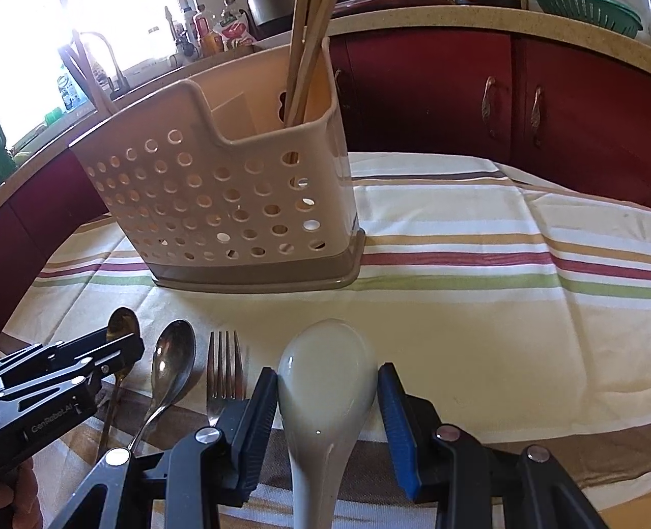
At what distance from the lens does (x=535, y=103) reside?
346 mm

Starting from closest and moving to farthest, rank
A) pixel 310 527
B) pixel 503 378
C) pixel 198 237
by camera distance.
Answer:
pixel 310 527, pixel 503 378, pixel 198 237

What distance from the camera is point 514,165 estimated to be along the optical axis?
0.45m

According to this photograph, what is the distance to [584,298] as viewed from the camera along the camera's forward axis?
0.15m

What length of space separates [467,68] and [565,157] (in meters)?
0.21

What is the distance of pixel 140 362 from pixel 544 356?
10.27 inches

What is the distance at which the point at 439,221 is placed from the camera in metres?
0.23

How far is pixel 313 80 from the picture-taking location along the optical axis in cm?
15.4

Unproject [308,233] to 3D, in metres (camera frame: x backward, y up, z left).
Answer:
(-0.181, 0.018, 0.010)

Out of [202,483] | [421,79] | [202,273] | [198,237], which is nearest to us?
[202,483]

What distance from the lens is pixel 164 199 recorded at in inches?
6.87

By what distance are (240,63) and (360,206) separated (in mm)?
156

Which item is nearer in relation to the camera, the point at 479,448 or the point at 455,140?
the point at 479,448

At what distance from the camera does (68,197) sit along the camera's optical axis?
0.57m

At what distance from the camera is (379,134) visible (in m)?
0.65

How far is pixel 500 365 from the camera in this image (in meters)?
0.14

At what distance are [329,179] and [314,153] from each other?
0.060 ft

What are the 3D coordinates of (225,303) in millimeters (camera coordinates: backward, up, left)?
(-215, -27, 72)

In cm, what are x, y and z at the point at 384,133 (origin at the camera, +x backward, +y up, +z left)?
(-63.7, 29.0, -12.7)

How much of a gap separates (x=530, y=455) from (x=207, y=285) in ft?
0.74

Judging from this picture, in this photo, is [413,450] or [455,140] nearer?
[413,450]

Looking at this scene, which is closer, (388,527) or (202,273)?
(388,527)

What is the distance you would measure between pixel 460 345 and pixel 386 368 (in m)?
0.07
